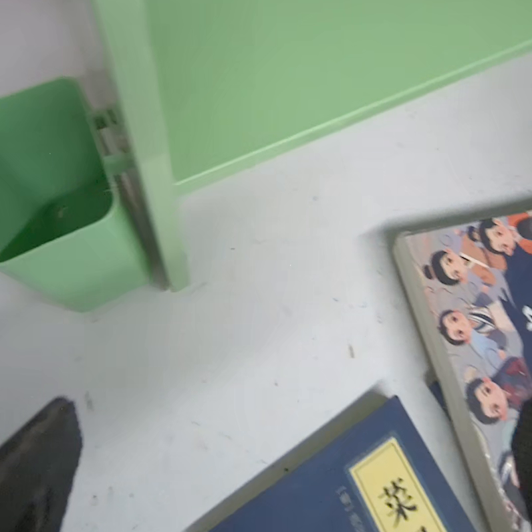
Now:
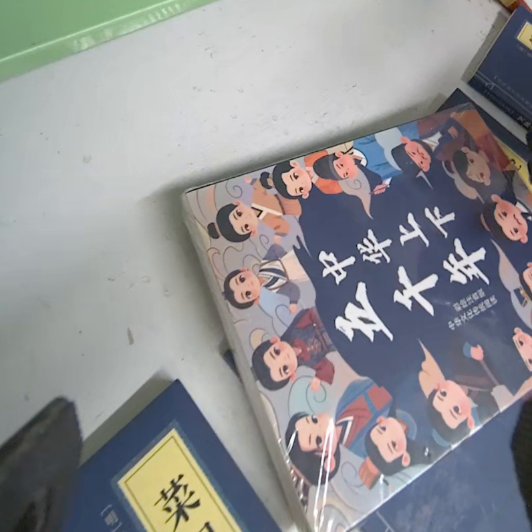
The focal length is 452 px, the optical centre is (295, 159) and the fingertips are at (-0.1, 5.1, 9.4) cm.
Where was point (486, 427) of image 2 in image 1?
out of view
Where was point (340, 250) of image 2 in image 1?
out of view
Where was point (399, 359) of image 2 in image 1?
out of view
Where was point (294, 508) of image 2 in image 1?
out of view
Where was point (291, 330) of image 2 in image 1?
[500, 373]
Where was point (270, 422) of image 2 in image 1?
[482, 452]
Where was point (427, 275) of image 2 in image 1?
out of view
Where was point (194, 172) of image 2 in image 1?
[399, 218]
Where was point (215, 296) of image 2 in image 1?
[426, 329]
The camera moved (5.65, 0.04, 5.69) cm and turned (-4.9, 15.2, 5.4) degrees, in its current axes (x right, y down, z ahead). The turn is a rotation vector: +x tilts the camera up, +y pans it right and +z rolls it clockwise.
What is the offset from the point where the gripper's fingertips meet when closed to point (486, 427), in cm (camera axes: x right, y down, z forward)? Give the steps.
Same point in image 1: out of view, so can't triangulate
Depth: about 26.4 cm
Right of the camera: about 11.2 cm
Down from the camera: about 14.7 cm
From the fingertips = (right, down, depth) - fingertips = (11.2, 14.7, 26.4) - (-0.1, 5.1, 9.4) = (11.3, 9.6, 17.0) cm
Between the fingers? no
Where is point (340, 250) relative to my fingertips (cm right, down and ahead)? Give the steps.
Same point in image 1: out of view, so can't triangulate
Depth: about 26.6 cm
Right of the camera: about 2.6 cm
Down from the camera: about 5.1 cm
From the fingertips = (right, down, depth) - fingertips = (2.6, 5.1, 26.6) - (-0.1, 5.1, 9.4) = (2.7, 0.0, 17.2) cm
Between the fingers? no
